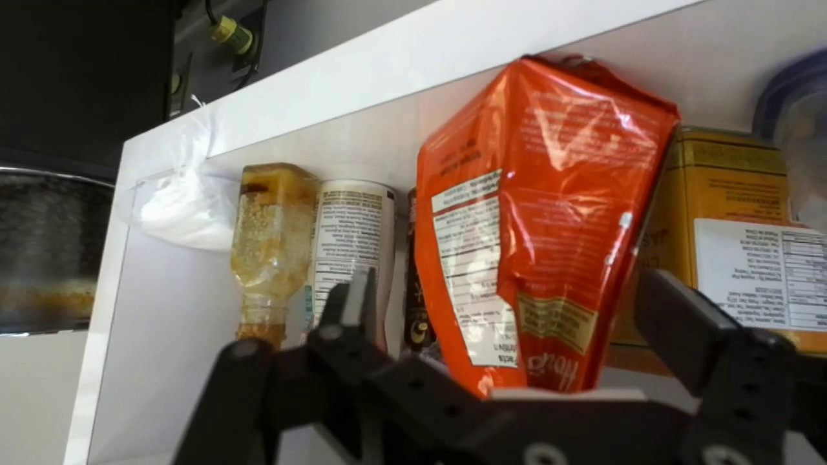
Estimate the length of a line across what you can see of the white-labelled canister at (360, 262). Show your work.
Physical span ≈ 5.6 cm
Endpoints: (312, 257), (393, 266)
Span in pixels = √((393 − 312)² + (266 − 257)²) = 81 px
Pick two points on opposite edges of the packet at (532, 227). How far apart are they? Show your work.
Physical span ≈ 9.1 cm
Endpoints: (418, 191), (634, 259)
Span in pixels = √((634 − 418)² + (259 − 191)²) = 226 px
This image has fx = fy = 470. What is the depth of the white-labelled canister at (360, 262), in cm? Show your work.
Distance from the camera = focal length × physical span / span in pixels = 470 × 5.6 / 81 = 32.5 cm
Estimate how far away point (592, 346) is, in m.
0.160
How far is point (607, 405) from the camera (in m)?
0.095
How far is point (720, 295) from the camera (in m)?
0.191
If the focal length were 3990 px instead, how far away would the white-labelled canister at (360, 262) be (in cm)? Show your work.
Distance from the camera = focal length × physical span / span in pixels = 3990 × 5.6 / 81 = 275.9 cm
